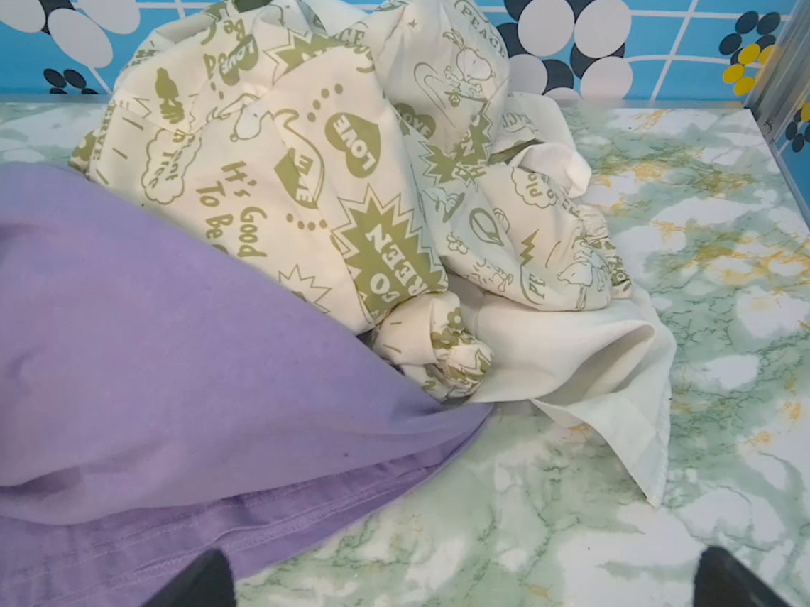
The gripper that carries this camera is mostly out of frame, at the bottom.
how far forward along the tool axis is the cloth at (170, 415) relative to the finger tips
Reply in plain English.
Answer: Measured along the approach axis, the fingertips are short of the cloth at (170, 415) by 4.2 inches.
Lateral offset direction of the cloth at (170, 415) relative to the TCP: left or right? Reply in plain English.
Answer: The cloth at (170, 415) is positioned to the gripper's left.
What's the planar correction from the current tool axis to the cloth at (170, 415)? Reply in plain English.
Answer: Aligning the claw with the cloth at (170, 415) in the tool frame takes 5.0 inches left and 2.0 inches down.
